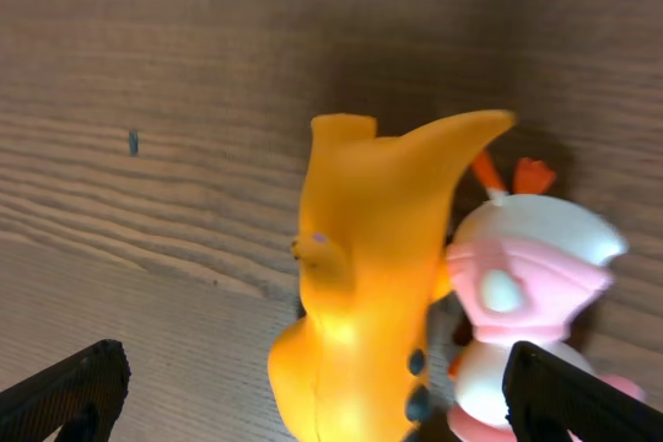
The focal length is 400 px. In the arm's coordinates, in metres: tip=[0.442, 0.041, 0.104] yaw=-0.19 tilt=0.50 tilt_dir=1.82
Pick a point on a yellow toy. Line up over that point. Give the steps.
Yellow toy: pixel (348, 372)
Spot straight below the gripper: (336, 317)
Offset right in the image ≈ 0.003 m
Offset up in the image ≈ -0.021 m
Image right, in the arm's axes = (cos(yaw), sin(yaw)) = (cos(-0.19), sin(-0.19)) = (0.982, -0.189)
Image up, in the arm's axes = (-sin(yaw), cos(yaw)) = (0.189, 0.982)
Move = offset right · image right + offset up · image up = 0.003 · (0.982, -0.189) + (-0.021) · (0.189, 0.982) = (-0.001, -0.021) m
Target = tip + move = (0.442, 0.041) + (-0.001, -0.021) = (0.441, 0.020) m
Length of the move = √((-0.001)² + (-0.021)²) = 0.021 m
Lined up before the move (within 0.02 m)? 0.021 ≥ 0.02, so no
